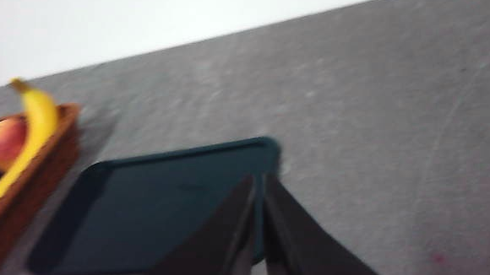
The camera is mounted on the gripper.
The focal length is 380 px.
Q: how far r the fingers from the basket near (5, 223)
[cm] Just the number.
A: 42.4
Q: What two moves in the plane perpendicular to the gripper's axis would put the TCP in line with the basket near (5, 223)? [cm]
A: 27.8 left, 21.3 down
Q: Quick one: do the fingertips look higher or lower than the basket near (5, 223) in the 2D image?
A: higher
